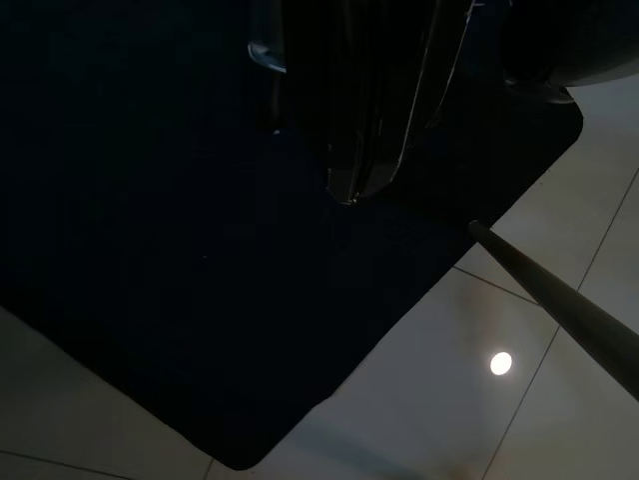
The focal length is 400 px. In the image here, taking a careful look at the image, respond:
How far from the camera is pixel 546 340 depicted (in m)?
0.863

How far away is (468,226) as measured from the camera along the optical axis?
755 millimetres

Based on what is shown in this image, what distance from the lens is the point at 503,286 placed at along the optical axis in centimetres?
80.5

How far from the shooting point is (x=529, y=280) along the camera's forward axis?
1.757 feet

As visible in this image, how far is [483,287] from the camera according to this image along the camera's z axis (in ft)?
2.610

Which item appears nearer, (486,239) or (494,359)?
(486,239)

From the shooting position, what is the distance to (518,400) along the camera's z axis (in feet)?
2.886

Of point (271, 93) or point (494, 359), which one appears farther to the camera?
point (494, 359)

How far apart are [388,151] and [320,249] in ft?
1.961

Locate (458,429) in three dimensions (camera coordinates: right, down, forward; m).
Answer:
(0.316, 0.415, 0.859)

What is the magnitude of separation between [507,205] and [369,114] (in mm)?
791

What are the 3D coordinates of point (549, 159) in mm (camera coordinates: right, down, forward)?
(463, -164, 769)

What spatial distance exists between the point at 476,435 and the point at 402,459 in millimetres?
180

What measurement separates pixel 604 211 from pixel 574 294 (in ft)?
1.610

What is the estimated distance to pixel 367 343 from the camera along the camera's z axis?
754 millimetres

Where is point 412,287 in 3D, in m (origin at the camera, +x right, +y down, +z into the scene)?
(0.183, 0.085, 0.745)

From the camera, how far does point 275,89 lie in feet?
2.027

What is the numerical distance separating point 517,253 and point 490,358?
0.342 m

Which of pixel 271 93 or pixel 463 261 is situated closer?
pixel 271 93

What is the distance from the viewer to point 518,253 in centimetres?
60.0

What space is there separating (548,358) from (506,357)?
0.113 meters
